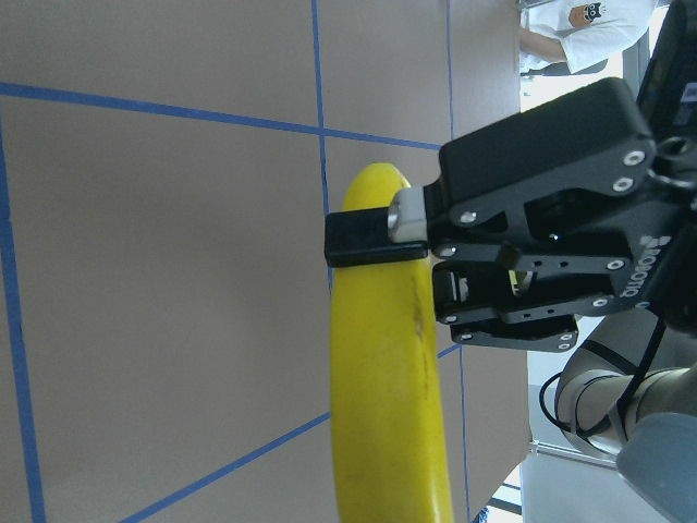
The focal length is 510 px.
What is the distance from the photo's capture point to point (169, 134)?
0.514 metres

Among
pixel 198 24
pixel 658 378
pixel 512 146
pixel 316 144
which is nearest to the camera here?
pixel 512 146

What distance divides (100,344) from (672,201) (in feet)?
1.497

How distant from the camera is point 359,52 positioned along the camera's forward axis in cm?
76.6

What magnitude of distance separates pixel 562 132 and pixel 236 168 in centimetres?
48.2

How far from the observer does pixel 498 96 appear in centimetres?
118.3

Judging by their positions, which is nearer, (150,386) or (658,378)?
(658,378)

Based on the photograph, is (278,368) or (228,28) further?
(278,368)

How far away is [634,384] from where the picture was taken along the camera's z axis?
409 millimetres

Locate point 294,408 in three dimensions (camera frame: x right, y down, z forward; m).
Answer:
(-0.071, 0.189, 0.663)

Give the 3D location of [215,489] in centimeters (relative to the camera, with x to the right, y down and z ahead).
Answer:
(-14.9, 25.3, 56.5)

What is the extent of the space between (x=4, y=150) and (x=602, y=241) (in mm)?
433

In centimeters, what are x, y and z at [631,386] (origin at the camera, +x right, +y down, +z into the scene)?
(23.0, 10.0, 41.1)

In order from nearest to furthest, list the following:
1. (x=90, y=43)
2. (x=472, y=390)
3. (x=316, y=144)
(x=90, y=43) → (x=316, y=144) → (x=472, y=390)

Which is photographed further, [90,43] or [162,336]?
[162,336]

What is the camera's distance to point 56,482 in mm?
432

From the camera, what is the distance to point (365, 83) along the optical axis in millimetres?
777

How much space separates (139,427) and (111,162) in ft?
0.837

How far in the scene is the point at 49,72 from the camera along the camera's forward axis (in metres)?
0.424

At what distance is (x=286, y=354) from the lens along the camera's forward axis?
65.1 centimetres

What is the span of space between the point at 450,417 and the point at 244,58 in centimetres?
76.7

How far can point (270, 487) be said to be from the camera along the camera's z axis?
0.632 meters

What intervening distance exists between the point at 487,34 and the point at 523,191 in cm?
112.7
